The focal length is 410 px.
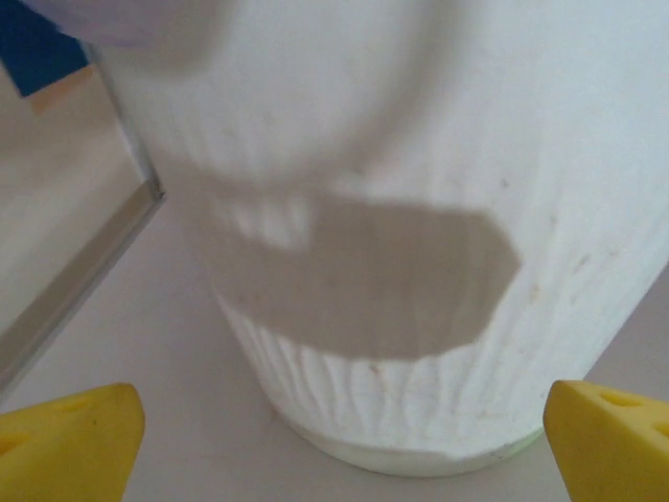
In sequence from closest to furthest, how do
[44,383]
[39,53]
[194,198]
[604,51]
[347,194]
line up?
[604,51] → [347,194] → [194,198] → [44,383] → [39,53]

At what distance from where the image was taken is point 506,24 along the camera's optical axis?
0.206 ft

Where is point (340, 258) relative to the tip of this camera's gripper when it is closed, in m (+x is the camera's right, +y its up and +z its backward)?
(0.000, 0.033, -0.014)

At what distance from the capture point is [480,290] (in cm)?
10.8

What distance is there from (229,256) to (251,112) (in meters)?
0.055

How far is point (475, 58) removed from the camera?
0.220 feet

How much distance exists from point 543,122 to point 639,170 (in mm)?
29

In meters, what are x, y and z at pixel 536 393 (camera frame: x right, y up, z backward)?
(0.080, -0.057, -0.161)

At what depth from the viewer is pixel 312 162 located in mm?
87

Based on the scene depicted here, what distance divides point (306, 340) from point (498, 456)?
0.137m

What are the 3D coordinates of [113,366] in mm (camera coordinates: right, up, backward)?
(-155, -81, -285)

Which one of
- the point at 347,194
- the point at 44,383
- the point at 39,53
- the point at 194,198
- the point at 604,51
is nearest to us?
the point at 604,51

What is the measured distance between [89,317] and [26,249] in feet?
0.310

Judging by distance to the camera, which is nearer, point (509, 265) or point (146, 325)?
point (509, 265)

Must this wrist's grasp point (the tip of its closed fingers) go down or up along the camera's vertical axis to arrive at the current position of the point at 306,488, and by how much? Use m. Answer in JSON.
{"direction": "down", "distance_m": 0.090}

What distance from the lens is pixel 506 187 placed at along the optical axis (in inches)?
3.33

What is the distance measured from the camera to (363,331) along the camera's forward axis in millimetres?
127

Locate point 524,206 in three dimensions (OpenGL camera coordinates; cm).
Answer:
(4.1, 0.9, -8.8)

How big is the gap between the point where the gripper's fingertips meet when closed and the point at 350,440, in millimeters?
116

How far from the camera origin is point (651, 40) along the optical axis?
0.213ft

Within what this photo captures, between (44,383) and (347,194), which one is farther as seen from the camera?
(44,383)

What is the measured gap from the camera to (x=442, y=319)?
0.386 ft

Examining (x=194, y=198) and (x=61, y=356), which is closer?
(x=194, y=198)

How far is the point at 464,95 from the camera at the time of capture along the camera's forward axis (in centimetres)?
7.2

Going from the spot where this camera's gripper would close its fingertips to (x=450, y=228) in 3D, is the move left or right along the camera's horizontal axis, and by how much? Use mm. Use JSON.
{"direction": "right", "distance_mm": 25}

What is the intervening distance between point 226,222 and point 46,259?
351 millimetres

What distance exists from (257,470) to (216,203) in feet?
0.576
